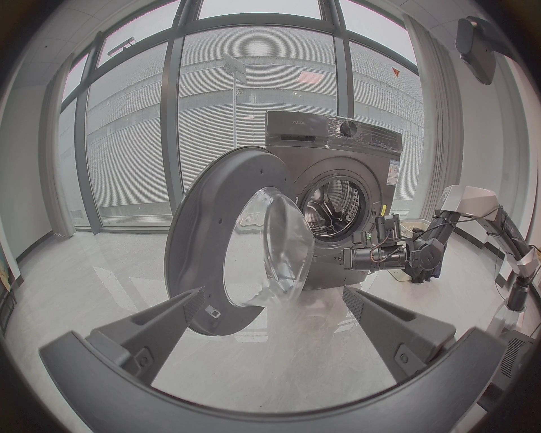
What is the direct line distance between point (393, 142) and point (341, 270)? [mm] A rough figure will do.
Close to 649 mm.
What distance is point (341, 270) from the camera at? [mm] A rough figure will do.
694 mm, roughly.
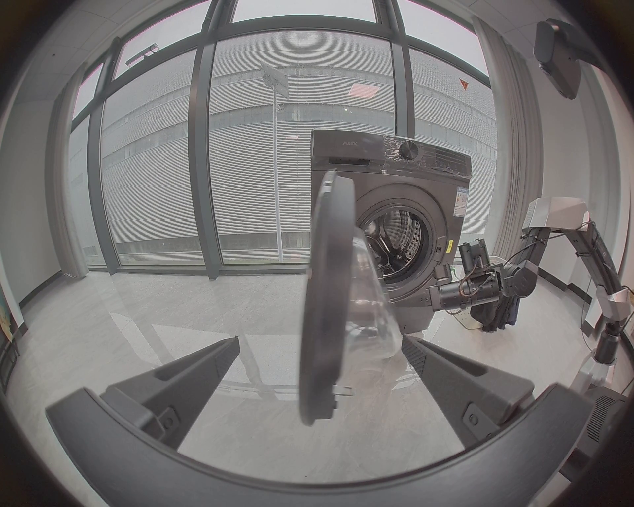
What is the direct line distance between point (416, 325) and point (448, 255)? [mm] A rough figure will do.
Close to 373 mm.
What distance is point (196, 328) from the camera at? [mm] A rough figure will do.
767 mm, roughly.
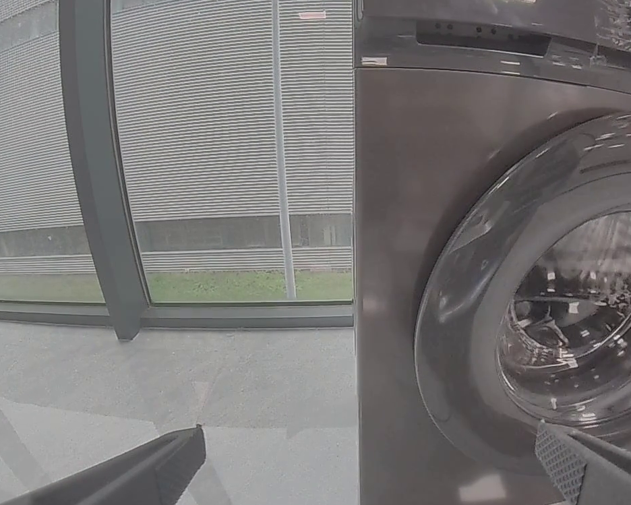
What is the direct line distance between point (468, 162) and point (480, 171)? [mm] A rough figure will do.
Close to 14 mm.
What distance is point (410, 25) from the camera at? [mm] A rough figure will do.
246 mm, roughly.
